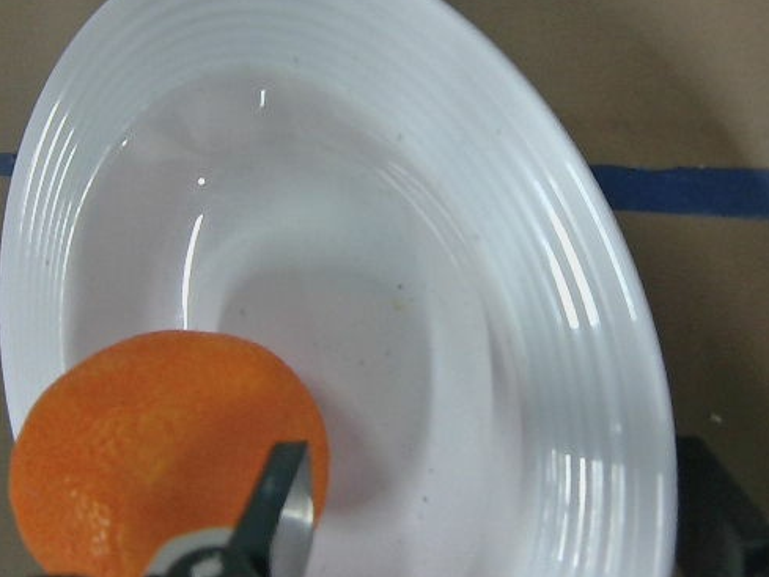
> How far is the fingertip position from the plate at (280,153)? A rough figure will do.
4 in.
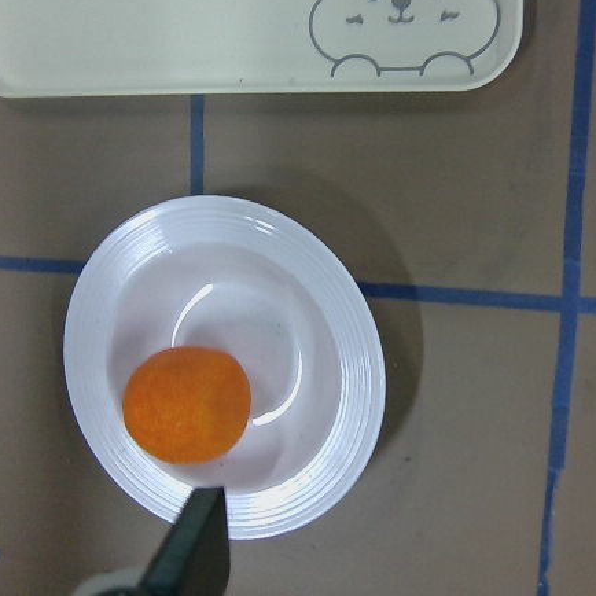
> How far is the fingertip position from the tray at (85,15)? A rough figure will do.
16 in.
